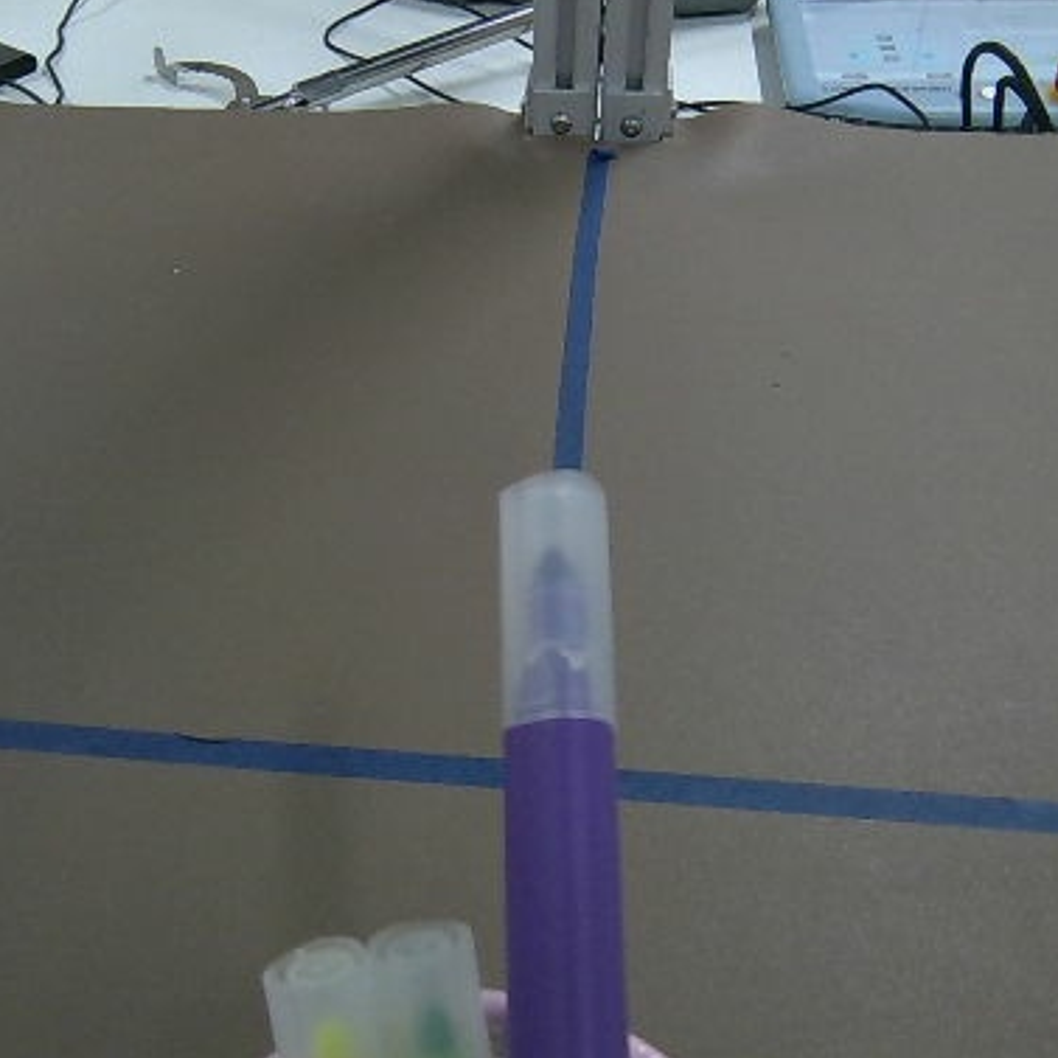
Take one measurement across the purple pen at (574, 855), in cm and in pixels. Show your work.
True span ≈ 1.5 cm
Edges: (505, 857), (617, 855)
Apparent span = √((617 − 505)² + (857 − 855)²) = 112 px
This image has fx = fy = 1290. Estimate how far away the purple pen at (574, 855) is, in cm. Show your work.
Distance = focal length × true span / apparent span = 1290 × 1.5 / 112 = 17.3 cm
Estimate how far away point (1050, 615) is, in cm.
39.0
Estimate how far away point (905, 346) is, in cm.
49.2
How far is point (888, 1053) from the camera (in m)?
0.29
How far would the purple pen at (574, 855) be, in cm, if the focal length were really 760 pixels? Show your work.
Distance = focal length × true span / apparent span = 760 × 1.5 / 112 = 10.2 cm
